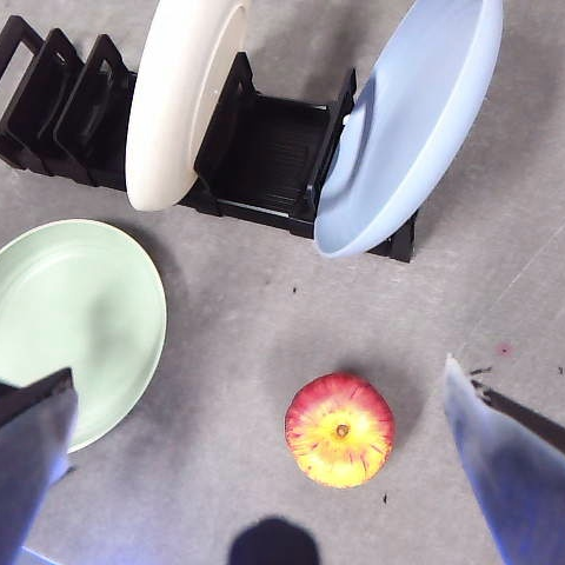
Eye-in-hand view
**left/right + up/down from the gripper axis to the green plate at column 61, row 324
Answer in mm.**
left 177; down 131

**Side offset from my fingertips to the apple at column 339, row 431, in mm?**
right 46

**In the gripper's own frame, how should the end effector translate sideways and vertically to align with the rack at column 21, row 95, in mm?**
left 212; up 55

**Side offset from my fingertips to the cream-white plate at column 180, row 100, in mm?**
left 48

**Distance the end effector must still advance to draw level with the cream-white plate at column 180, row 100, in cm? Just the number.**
20.6

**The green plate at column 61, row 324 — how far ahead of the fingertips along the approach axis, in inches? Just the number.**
12.0

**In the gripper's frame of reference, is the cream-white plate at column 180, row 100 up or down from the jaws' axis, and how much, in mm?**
up 59

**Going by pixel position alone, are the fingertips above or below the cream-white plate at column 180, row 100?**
below

